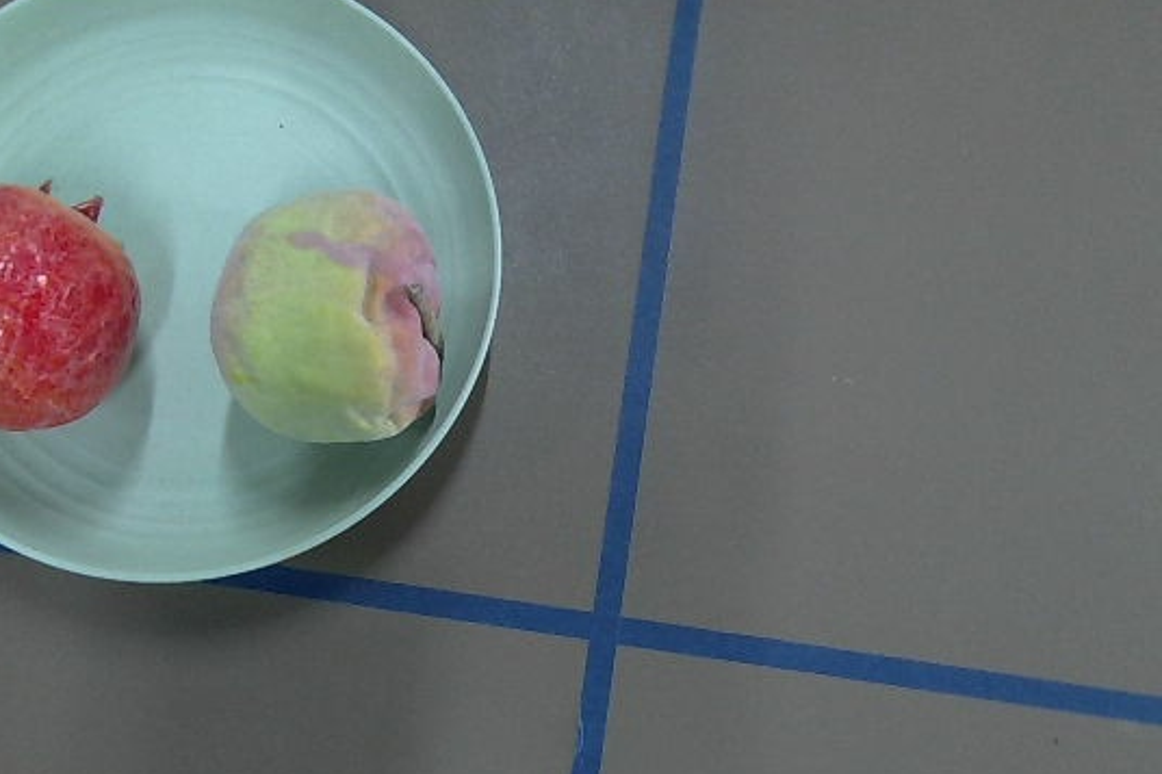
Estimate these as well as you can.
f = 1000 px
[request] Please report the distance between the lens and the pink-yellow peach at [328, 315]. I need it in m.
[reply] Approx. 0.301 m
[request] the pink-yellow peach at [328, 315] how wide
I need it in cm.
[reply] Approx. 7.3 cm
